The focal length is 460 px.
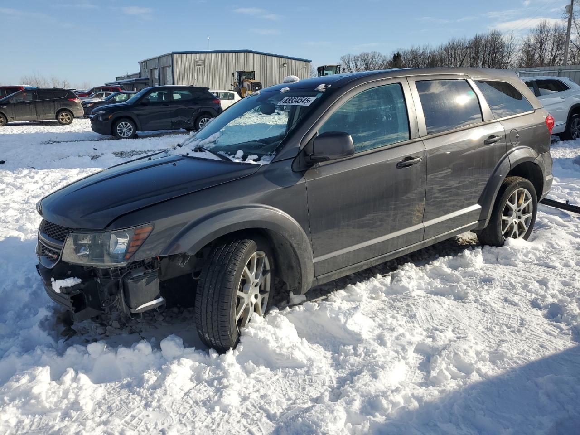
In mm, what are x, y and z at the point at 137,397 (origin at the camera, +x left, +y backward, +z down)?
(864, -2600, 1024)

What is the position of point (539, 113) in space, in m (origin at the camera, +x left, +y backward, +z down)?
(-2.62, -4.79, -1.09)

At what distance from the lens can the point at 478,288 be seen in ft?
12.6

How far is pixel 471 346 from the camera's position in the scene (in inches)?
116

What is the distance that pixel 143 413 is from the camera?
8.15ft

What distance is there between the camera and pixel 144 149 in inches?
480

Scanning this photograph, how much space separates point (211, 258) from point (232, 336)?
0.52 m

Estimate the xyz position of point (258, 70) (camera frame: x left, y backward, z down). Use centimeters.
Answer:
(308, -4403, -1412)

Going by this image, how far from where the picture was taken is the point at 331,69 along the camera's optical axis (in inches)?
1384

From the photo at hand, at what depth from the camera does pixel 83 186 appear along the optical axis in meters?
3.23

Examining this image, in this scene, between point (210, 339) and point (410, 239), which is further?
point (410, 239)

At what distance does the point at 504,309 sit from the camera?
3500 millimetres

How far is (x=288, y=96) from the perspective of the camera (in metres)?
3.75

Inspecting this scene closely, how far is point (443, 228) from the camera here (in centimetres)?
404

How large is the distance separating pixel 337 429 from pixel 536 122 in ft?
12.8

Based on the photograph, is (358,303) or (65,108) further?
(65,108)

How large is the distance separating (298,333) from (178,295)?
898 mm

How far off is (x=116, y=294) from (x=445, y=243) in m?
3.59

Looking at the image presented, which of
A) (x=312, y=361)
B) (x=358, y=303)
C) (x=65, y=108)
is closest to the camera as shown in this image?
(x=312, y=361)

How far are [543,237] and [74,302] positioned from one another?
4600 mm

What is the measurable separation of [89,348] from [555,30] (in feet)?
216

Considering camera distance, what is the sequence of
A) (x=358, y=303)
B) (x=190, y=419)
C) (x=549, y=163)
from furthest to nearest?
(x=549, y=163) > (x=358, y=303) > (x=190, y=419)

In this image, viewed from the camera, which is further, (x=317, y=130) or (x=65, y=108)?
(x=65, y=108)
